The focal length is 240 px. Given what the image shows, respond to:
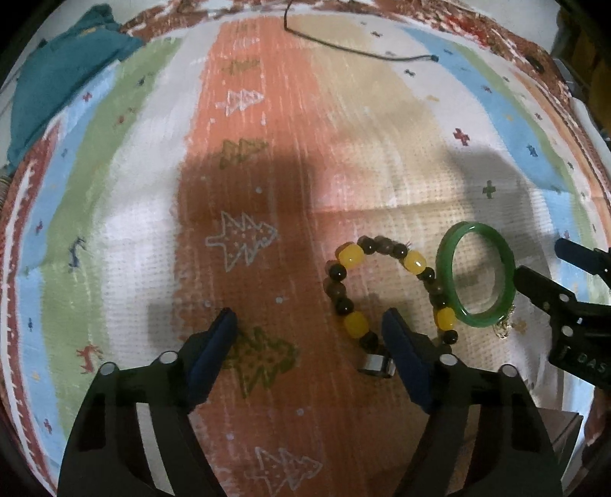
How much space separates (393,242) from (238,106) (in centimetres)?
16.0

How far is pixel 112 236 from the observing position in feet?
0.393

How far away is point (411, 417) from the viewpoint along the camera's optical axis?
10.1 cm

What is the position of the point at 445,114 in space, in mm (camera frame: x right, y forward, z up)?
(131, 170, 132)

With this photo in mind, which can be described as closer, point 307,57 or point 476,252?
point 476,252

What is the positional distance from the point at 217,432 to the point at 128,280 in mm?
103

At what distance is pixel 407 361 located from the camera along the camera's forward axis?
3.06 inches

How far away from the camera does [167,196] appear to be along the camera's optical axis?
0.131m

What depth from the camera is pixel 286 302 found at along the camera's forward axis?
119 mm

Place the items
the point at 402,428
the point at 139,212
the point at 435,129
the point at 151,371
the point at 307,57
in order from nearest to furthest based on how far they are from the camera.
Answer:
the point at 151,371
the point at 402,428
the point at 139,212
the point at 435,129
the point at 307,57

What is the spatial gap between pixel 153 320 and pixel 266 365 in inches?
2.74

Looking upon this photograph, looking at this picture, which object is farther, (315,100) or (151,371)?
(315,100)

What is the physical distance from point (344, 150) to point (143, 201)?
14.3 cm

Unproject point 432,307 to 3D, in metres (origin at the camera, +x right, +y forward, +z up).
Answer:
(0.073, 0.122, -0.033)

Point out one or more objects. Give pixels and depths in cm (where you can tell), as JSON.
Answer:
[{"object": "beaded bracelet", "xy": [386, 291]}, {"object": "smooth green bangle", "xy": [476, 273]}, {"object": "striped woven blanket", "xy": [267, 153], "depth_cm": 14.5}, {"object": "crumpled teal cloth", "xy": [57, 77]}]

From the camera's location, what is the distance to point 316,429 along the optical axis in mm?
96

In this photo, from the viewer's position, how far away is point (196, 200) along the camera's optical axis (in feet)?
0.431

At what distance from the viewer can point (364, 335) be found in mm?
115
